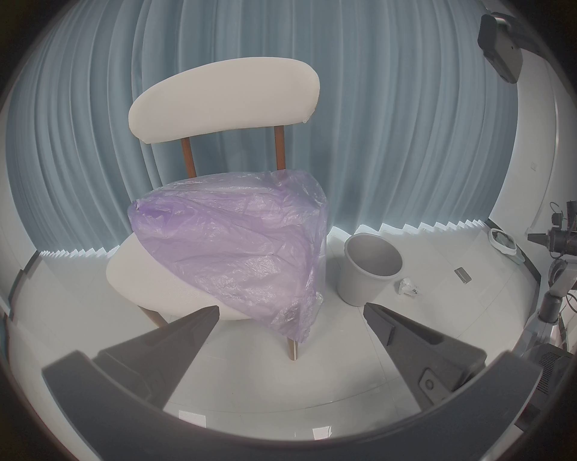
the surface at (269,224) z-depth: 27 centimetres
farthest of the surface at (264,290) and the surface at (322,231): the surface at (322,231)
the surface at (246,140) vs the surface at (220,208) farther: the surface at (246,140)
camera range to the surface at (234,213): 27 centimetres
